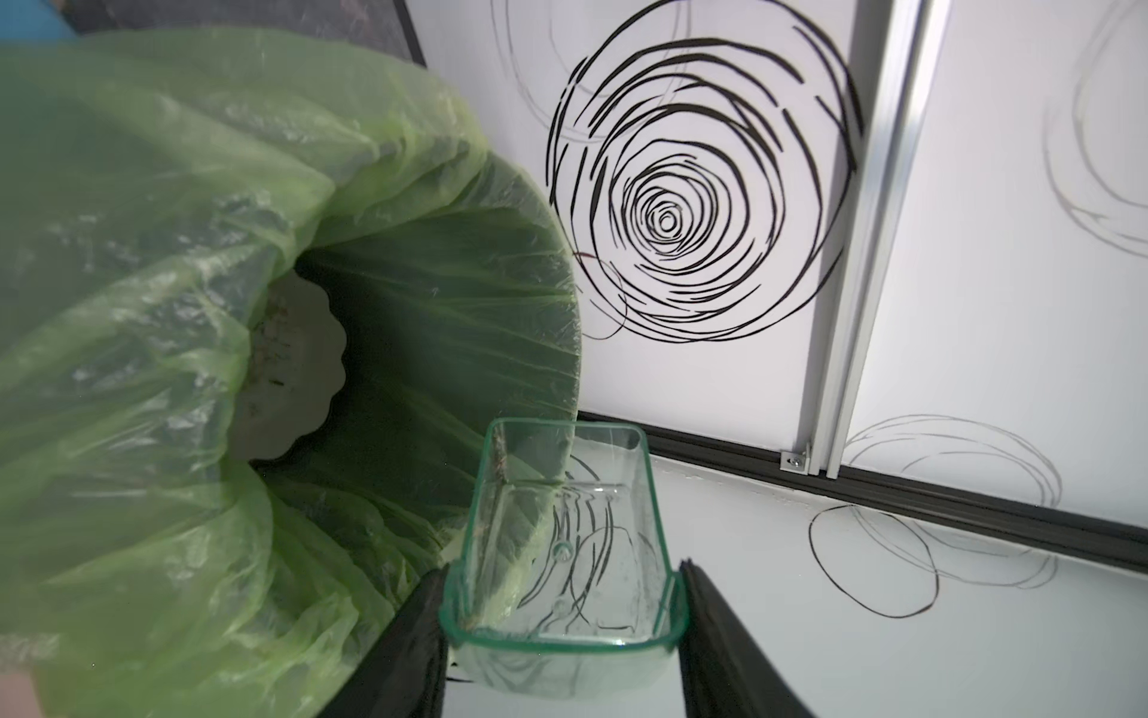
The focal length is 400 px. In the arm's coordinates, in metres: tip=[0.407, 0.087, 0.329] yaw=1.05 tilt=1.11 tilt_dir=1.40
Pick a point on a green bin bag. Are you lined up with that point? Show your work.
Green bin bag: at (213, 158)
Where the gripper would land if lowered vertically: (480, 553)
Gap right in the picture ≈ -0.026 m
Gap up in the picture ≈ 0.093 m
Picture right, in the arm's axes = (cos(yaw), sin(yaw)) = (cos(1.05), sin(1.05)) = (0.498, 0.867)
Picture up, in the arm's axes = (-sin(yaw), cos(yaw)) = (-0.867, 0.498)
Move = gap right × picture right + gap up × picture up = -0.026 × (0.498, 0.867) + 0.093 × (-0.867, 0.498) = (-0.094, 0.024) m
Target = tip + move = (0.407, 0.087) + (-0.094, 0.024) = (0.313, 0.111) m
Distance to move = √((-0.094)² + 0.024²) = 0.097 m
Lined up (within 0.02 m)? 0.097 ≥ 0.02, so no
